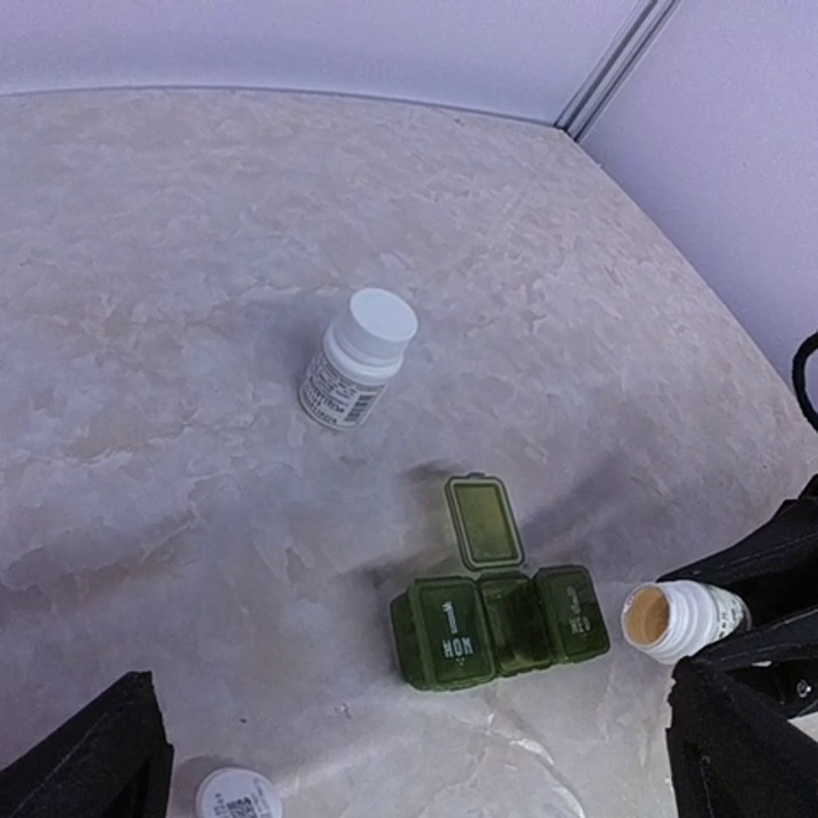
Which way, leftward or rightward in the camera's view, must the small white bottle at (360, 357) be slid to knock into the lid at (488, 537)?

rightward

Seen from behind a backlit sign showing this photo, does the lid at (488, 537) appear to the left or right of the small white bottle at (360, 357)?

left

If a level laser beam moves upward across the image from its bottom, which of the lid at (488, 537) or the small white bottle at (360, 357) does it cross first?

the lid

